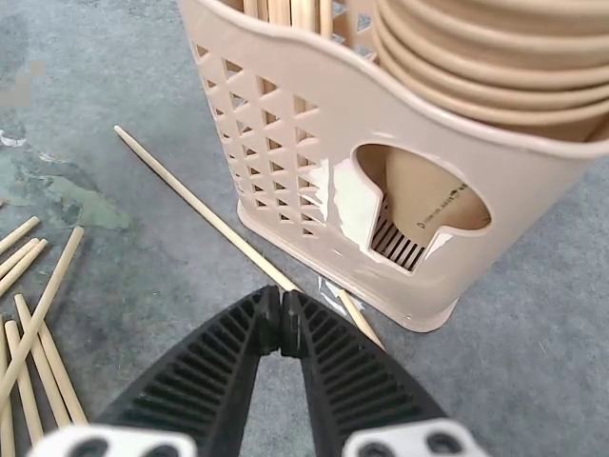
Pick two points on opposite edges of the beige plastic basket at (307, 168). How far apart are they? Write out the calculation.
Physical span ≈ 13.2 cm
Opposite edges: (192, 47), (515, 239)
Span in pixels = √((515 − 192)² + (239 − 47)²) = 376 px
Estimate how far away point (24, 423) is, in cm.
21.6
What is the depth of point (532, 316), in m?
0.244
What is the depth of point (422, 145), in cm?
12.1
